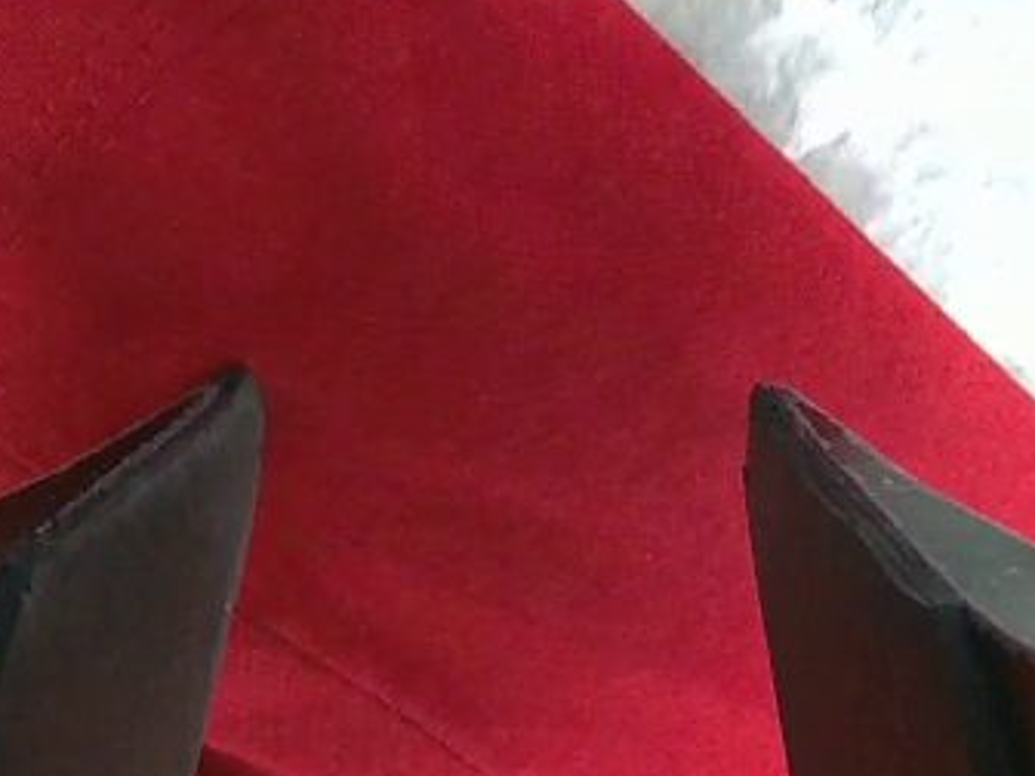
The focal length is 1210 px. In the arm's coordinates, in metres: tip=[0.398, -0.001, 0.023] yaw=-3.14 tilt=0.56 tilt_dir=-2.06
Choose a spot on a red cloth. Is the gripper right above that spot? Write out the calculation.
Red cloth: pixel (167, 69)
Going straight down, the gripper lands at: (480, 375)
Offset right in the image ≈ -0.035 m
Offset up in the image ≈ 0.042 m
Image right, in the arm's axes = (cos(yaw), sin(yaw)) = (cos(-3.14), sin(-3.14)) = (-1.000, -0.002)
Image up, in the arm's axes = (-sin(yaw), cos(yaw)) = (0.002, -1.000)
Move = offset right × image right + offset up × image up = -0.035 × (-1.000, -0.002) + 0.042 × (0.002, -1.000) = (0.035, -0.042) m
New position = tip + move = (0.398, -0.001) + (0.035, -0.042) = (0.433, -0.043) m
Distance to move = √(0.035² + (-0.042)²) = 0.055 m
Lined up (within 0.02 m)? 0.055 ≥ 0.02, so no
